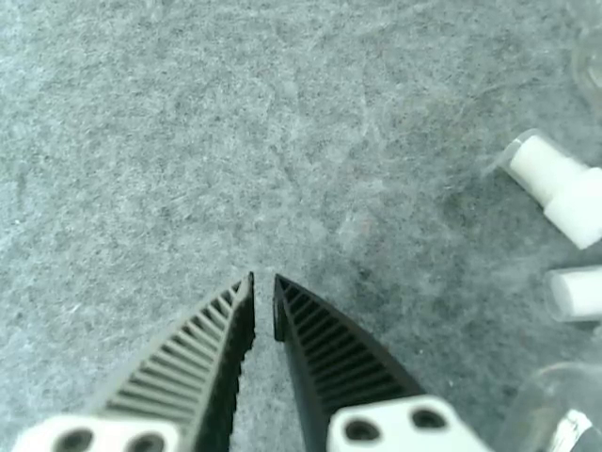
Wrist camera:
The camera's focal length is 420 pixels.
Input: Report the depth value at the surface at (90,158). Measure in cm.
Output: 17.0
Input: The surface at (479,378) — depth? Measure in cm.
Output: 13.3
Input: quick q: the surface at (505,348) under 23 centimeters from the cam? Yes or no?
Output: Yes.
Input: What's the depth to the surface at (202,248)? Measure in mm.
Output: 155
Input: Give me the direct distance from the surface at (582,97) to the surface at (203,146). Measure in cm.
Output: 13.9
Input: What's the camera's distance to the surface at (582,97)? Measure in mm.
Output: 150
